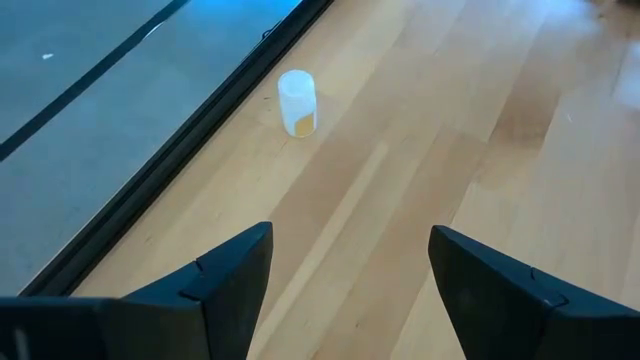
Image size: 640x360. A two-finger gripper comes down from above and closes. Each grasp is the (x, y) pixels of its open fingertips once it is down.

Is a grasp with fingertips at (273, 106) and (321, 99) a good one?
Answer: Yes

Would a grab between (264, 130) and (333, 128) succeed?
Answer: No

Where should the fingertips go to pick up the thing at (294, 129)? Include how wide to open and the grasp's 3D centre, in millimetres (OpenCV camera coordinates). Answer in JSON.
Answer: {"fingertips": [[270, 108], [326, 103]], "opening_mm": 53, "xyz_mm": [-22, -72, 303]}

